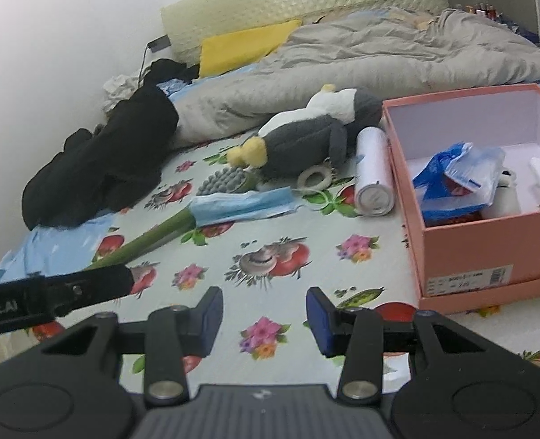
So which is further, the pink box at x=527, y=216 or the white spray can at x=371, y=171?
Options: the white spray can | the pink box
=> the white spray can
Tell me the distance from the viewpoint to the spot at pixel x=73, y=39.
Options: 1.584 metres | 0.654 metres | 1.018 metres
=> 1.584 metres
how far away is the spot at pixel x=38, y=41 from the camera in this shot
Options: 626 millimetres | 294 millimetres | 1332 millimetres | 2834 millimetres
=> 1332 millimetres
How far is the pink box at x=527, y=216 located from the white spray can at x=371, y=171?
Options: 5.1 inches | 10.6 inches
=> 10.6 inches
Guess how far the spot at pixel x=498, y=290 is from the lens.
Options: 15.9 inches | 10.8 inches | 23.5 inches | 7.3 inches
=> 10.8 inches
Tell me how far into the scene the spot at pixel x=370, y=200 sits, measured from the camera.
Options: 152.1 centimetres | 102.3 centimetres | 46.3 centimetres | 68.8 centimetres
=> 46.3 centimetres
